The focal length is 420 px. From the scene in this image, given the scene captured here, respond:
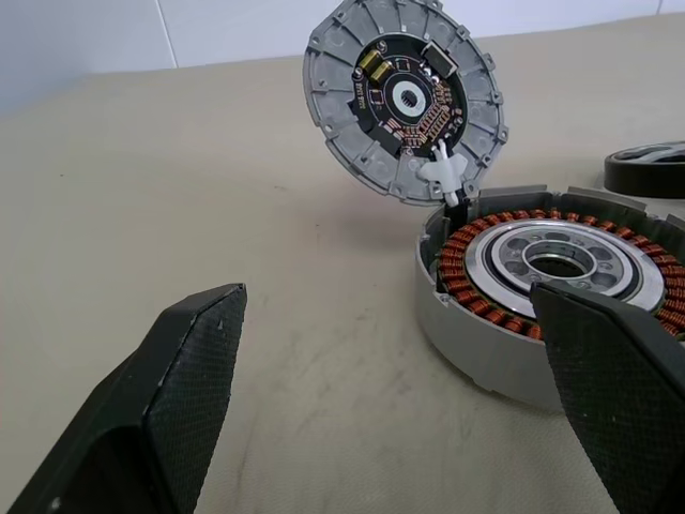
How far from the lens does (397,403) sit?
0.126 m

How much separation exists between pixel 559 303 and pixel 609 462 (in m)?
0.030

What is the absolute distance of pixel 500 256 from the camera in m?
0.142

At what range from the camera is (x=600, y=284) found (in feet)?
0.416

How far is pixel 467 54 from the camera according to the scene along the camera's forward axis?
182mm

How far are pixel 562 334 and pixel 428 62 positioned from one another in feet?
0.441

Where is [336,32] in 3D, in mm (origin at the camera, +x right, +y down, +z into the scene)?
(-2, -86, 159)

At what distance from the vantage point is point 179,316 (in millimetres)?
76

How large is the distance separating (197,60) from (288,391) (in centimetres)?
68.3

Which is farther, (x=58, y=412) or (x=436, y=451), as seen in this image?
(x=58, y=412)

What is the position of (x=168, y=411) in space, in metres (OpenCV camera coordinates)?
(-0.026, 0.023, 0.063)

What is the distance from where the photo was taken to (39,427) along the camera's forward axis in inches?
5.14

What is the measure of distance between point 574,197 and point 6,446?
8.45 inches

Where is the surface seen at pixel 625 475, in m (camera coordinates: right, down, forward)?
(0.047, 0.036, 0.068)

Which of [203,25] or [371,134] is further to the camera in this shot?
[203,25]

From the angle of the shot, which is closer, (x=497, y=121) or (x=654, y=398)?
(x=654, y=398)

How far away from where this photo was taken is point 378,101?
16.5 centimetres

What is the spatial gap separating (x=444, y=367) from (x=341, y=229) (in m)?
0.095

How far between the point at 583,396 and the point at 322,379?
79 millimetres

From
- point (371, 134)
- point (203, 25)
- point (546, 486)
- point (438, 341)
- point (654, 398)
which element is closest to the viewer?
point (654, 398)

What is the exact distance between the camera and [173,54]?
0.665 meters

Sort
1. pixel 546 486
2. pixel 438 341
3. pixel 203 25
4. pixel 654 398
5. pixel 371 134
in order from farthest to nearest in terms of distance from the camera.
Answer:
pixel 203 25 → pixel 371 134 → pixel 438 341 → pixel 546 486 → pixel 654 398

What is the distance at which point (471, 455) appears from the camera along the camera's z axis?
111mm
